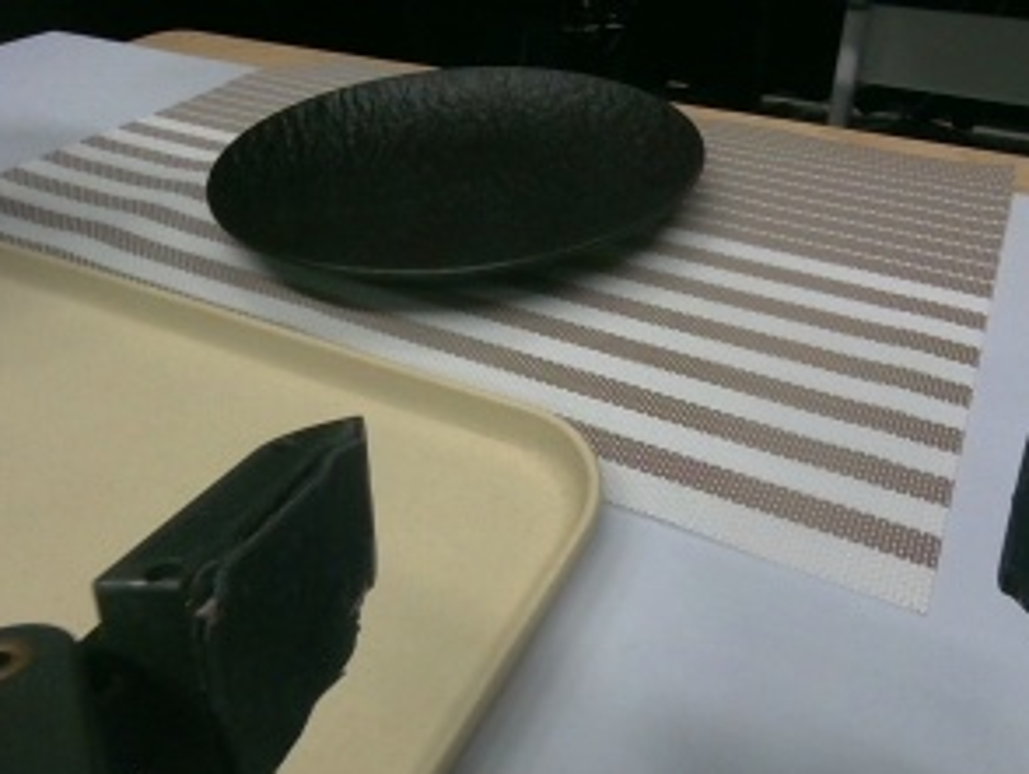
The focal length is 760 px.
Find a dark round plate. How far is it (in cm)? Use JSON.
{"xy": [446, 173], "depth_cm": 34.4}
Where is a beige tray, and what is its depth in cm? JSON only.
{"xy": [75, 394], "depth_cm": 23.9}
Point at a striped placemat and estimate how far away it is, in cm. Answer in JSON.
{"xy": [750, 355], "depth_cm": 25.5}
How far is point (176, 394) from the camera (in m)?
0.238
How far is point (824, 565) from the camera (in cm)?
19.1
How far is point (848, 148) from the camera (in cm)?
39.5
